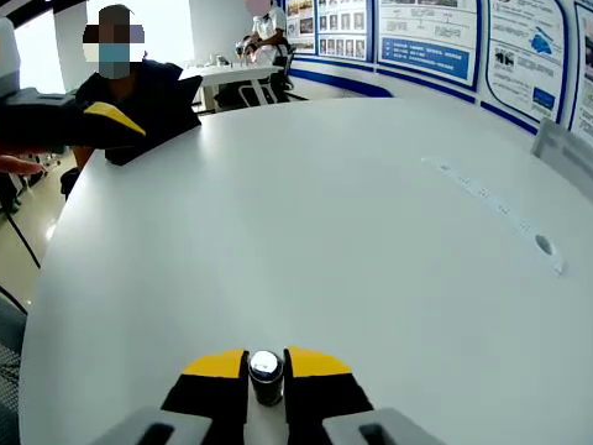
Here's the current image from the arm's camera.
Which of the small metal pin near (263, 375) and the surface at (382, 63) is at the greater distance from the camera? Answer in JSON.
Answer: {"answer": "surface at (382, 63)"}
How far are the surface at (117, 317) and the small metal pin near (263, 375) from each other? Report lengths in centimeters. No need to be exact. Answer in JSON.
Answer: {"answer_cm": 15}
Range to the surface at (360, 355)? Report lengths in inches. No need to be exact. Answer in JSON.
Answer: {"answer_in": 6}
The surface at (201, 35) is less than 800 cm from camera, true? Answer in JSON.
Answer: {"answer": true}
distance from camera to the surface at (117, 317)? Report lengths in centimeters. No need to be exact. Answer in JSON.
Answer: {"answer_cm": 16}
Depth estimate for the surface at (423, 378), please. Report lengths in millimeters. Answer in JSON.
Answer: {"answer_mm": 136}
